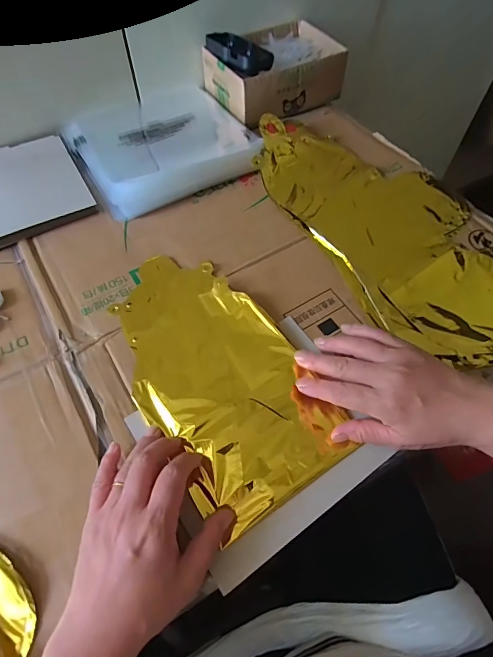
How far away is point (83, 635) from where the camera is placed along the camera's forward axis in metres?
0.241

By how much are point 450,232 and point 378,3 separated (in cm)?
119.8

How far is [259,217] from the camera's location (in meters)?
0.489

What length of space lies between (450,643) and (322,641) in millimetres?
116

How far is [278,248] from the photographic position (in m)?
0.468

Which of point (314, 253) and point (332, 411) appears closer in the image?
point (332, 411)

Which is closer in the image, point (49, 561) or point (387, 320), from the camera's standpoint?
point (49, 561)

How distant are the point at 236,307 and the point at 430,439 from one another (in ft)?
0.707

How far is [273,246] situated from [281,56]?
36.3 centimetres

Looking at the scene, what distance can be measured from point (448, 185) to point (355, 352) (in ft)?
4.172

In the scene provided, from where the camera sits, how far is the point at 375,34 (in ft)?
4.268

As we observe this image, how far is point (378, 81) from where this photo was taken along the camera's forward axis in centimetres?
136.4

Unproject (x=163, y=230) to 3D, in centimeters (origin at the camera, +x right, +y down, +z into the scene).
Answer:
(-10.3, -12.2, 48.3)

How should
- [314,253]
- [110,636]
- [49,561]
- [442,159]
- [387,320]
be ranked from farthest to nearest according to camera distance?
[442,159] → [314,253] → [387,320] → [49,561] → [110,636]

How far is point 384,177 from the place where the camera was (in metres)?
0.535

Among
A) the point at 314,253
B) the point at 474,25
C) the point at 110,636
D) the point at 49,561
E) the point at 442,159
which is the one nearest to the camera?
the point at 110,636

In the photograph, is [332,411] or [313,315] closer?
[332,411]

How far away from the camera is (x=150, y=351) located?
38.8 centimetres

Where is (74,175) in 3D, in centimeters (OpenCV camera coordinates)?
(-22.9, -20.4, 51.7)

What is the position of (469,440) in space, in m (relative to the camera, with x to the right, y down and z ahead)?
(0.177, 0.089, 0.310)

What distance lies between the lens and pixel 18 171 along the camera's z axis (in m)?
0.523

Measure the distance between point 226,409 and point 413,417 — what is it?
0.158 meters

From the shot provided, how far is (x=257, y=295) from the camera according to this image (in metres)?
0.421
